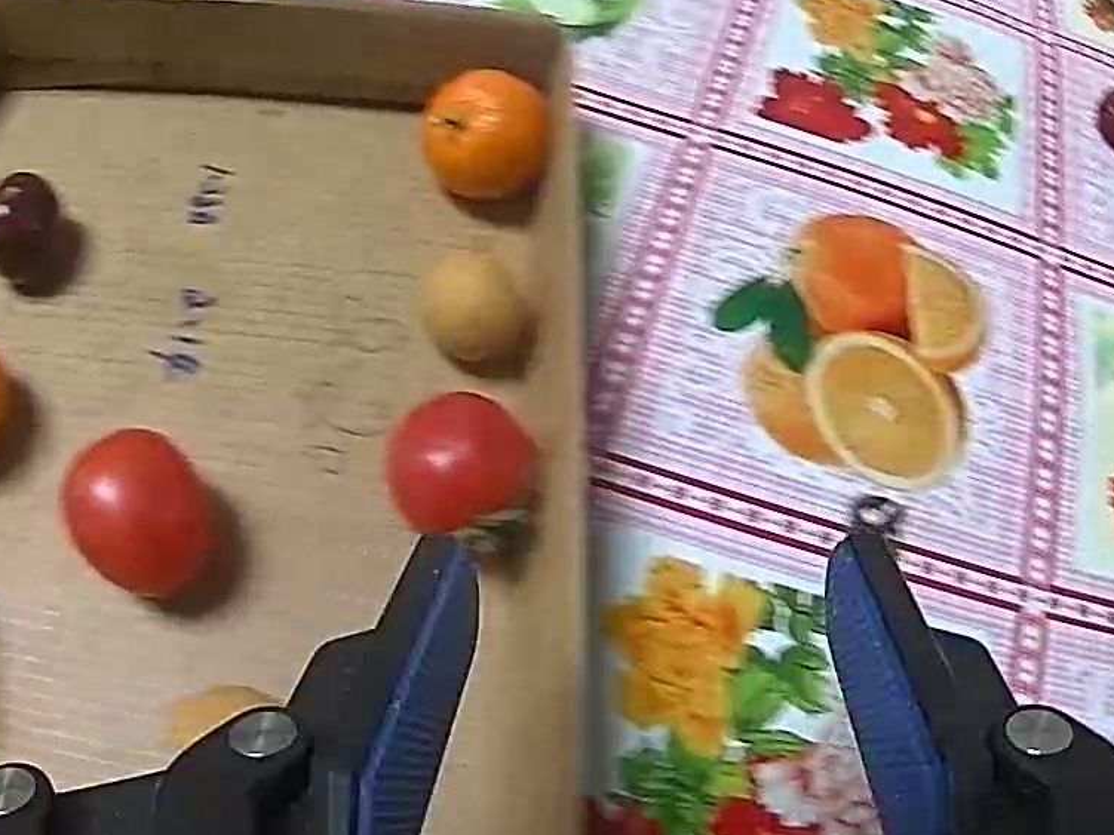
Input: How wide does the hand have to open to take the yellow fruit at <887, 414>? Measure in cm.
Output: 4.8cm
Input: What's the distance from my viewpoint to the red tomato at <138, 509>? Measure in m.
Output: 0.159m
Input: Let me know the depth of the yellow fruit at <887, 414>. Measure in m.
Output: 0.241m
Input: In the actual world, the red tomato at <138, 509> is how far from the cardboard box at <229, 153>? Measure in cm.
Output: 12.7cm
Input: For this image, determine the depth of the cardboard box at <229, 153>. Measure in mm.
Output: 248mm
